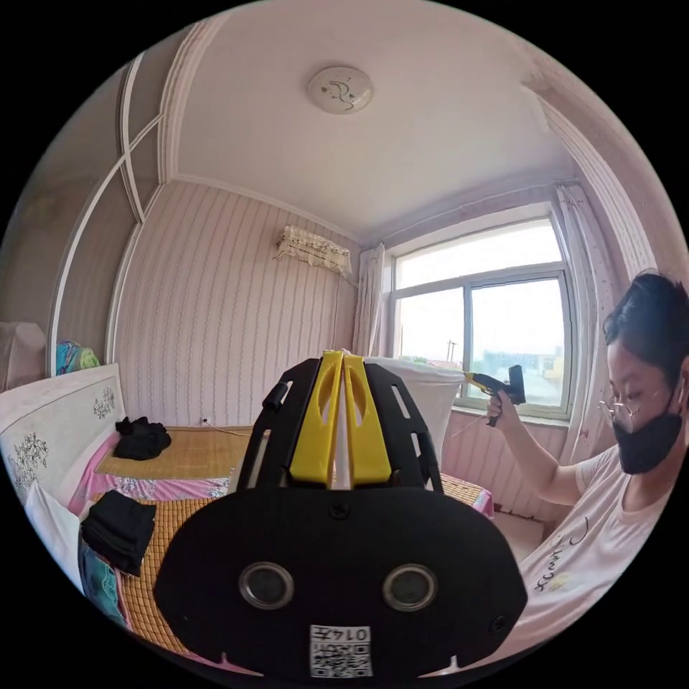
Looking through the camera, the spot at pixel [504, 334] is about 172cm away.
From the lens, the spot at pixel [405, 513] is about 4cm away.
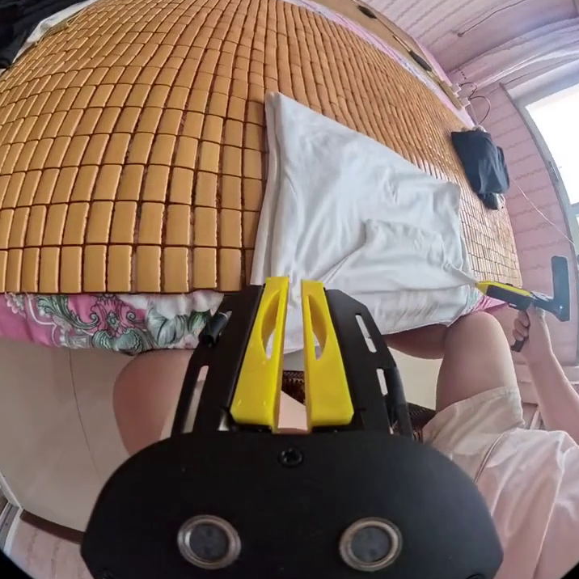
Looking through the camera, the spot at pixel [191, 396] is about 7cm away.
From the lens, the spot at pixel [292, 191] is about 24cm away.
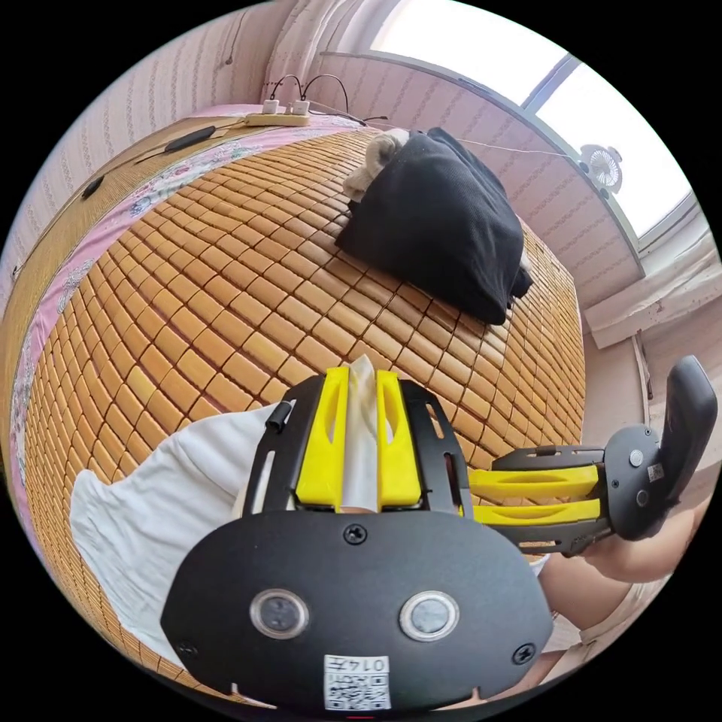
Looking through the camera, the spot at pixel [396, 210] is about 19cm away.
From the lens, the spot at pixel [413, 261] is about 22cm away.
